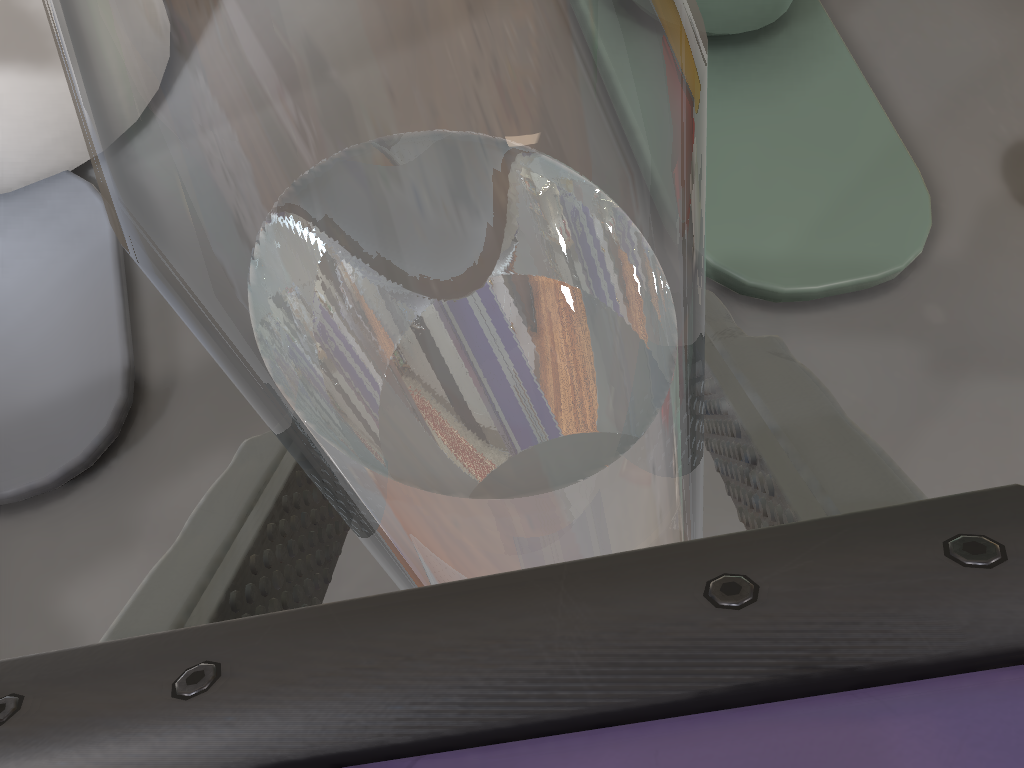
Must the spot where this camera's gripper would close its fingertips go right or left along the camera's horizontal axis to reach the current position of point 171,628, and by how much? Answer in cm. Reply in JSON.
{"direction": "left", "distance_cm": 4.5}

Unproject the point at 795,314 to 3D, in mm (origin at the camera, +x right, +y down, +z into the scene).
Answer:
(122, -30, 325)

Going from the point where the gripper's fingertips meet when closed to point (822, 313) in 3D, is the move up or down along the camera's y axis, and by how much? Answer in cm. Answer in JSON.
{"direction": "up", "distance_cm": 2.7}

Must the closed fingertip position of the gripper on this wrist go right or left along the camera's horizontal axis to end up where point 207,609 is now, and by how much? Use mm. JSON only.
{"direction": "left", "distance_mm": 42}

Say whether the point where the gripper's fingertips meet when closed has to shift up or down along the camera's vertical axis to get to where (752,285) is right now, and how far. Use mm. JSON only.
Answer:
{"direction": "up", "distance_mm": 38}

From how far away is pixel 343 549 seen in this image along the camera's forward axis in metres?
0.261

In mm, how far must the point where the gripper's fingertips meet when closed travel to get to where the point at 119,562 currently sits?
159

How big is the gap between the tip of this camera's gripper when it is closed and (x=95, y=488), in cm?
16.6

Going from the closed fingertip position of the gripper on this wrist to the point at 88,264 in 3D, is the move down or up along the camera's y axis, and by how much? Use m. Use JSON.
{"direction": "up", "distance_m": 0.041}

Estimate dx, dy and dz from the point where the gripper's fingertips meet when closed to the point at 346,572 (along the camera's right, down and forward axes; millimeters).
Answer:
(-58, 68, 73)

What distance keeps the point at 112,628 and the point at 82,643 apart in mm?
168

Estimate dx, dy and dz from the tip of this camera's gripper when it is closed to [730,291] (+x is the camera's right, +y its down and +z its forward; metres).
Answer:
(0.093, -0.037, 0.140)

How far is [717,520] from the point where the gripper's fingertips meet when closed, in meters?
0.135

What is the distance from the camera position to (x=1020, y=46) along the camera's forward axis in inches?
16.41

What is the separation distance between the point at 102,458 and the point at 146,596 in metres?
0.182

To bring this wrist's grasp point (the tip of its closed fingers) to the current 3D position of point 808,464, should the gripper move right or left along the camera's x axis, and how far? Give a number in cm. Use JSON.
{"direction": "right", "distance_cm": 3.8}

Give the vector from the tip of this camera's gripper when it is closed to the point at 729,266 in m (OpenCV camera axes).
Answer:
(0.090, -0.046, 0.131)

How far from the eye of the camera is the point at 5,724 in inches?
2.82

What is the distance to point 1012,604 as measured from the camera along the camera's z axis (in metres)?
0.059
